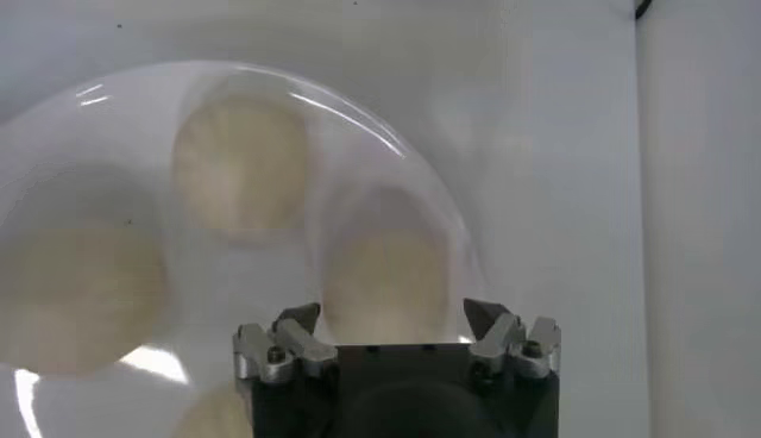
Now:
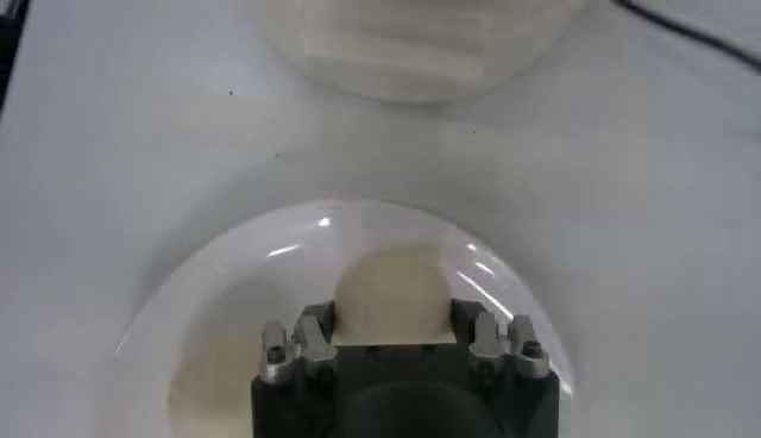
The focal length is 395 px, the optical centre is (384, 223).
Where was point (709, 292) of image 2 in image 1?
[607, 162]
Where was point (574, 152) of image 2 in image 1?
[472, 25]
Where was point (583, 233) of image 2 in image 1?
[486, 108]
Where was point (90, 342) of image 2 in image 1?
out of view
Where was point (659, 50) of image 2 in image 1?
out of view
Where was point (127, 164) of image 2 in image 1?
out of view
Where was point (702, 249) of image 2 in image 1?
[598, 121]
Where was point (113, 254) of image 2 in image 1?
out of view
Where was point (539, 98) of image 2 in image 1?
out of view
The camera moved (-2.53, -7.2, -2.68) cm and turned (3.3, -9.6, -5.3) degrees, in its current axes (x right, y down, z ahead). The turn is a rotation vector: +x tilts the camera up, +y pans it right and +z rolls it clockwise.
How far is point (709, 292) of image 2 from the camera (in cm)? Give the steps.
In image 1: (607, 162)
Lens distortion: small
Without the rotation = (607, 162) rotated by (-3.3, 9.6, 5.3) degrees = (707, 206)
Parallax in y = 206 - 292 = -86 px
Pixels from centre = 206 - 223 = -17 px
Depth = (focal length × move down - pixels from centre × move ahead) / parallax = (395 × (-7.2) - (-17) × (-2.68)) / (-86) = (-2844 - 45.56) / (-86) = -2889.56 / (-86) = 33.6 cm
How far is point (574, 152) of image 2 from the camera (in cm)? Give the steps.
In image 1: (472, 25)
Lens distortion: small
Without the rotation = (472, 25) rotated by (-3.3, 9.6, 5.3) degrees = (559, 55)
Parallax in y = 55 - 152 = -97 px
Pixels from centre = 55 - 223 = -168 px
Depth = (focal length × move down - pixels from centre × move ahead) / parallax = (395 × (-7.2) - (-168) × (-2.68)) / (-97) = (-2844 - 450.24) / (-97) = -3294.24 / (-97) = 34.0 cm
